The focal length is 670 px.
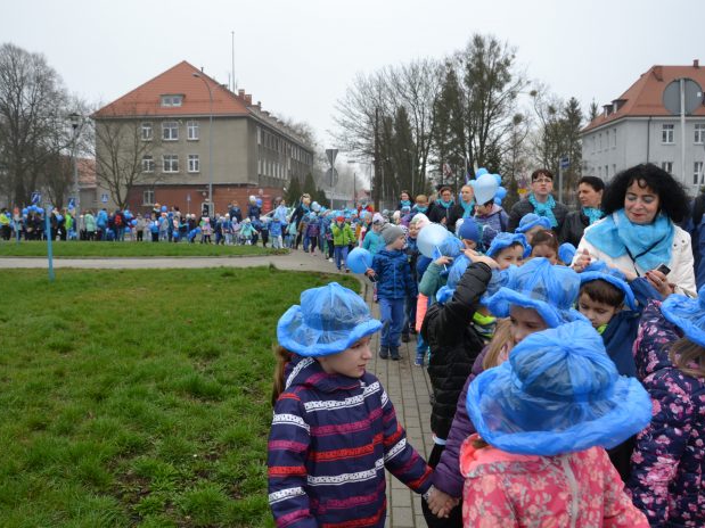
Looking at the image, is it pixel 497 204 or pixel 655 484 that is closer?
pixel 655 484

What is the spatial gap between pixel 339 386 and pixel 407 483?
0.54 meters

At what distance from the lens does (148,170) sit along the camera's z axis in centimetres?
6532

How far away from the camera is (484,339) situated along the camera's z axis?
3684 millimetres

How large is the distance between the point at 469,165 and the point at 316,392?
143 ft

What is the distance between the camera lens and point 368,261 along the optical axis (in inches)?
315

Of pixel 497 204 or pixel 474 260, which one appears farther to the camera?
pixel 497 204

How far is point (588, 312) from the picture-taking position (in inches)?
132

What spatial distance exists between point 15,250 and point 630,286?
22.4 meters

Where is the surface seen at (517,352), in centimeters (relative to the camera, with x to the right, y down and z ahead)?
(45, 24, 183)

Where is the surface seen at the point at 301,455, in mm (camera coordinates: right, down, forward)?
(-193, 724, 2517)

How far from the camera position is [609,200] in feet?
13.2

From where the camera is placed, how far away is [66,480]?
4409mm

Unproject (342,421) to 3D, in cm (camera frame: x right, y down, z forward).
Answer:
(-4, 62, 262)

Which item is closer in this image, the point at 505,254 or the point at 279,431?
the point at 279,431

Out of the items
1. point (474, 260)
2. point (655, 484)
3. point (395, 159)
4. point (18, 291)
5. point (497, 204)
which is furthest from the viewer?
point (395, 159)

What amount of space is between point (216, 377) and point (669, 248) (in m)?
4.53

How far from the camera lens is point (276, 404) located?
8.83 feet

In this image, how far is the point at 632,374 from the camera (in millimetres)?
3312

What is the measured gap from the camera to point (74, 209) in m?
34.7

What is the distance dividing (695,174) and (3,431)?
64.2 metres

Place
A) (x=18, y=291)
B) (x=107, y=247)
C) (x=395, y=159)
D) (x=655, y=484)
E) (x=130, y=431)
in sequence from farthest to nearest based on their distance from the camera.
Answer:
(x=395, y=159) → (x=107, y=247) → (x=18, y=291) → (x=130, y=431) → (x=655, y=484)

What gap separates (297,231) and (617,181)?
23138 mm
